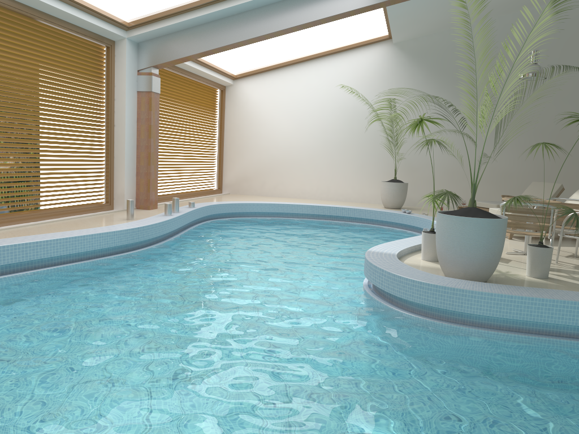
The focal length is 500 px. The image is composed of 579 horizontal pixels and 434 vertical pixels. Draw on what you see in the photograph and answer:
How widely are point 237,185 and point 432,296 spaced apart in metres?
10.3

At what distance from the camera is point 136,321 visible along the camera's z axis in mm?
4039

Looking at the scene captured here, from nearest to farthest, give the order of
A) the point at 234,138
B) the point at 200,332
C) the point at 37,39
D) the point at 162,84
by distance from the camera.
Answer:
the point at 200,332, the point at 37,39, the point at 162,84, the point at 234,138

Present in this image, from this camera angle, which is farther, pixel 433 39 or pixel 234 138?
pixel 234 138

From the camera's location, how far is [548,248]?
16.7ft

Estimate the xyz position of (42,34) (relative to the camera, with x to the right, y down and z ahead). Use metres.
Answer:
(-3.71, -2.75, 7.53)

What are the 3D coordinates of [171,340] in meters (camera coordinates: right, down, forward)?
(-0.87, 0.90, 3.66)

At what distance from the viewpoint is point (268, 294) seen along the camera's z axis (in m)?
5.03

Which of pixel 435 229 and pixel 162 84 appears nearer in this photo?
pixel 435 229

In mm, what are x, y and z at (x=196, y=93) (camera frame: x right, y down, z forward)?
(-2383, -3166, 12848)

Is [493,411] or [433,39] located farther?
[433,39]

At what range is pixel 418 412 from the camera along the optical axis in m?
2.78

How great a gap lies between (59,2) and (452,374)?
7110mm

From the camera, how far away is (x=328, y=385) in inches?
121

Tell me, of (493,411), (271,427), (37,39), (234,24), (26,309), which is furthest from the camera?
(234,24)

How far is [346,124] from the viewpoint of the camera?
1332cm

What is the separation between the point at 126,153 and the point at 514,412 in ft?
25.9

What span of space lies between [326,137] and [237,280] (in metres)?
8.59

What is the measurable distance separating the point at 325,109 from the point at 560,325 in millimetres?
10070

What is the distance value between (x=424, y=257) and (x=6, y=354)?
14.1 ft

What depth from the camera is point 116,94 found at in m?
8.97

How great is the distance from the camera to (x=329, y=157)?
13.5 metres

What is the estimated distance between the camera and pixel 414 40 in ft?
41.6
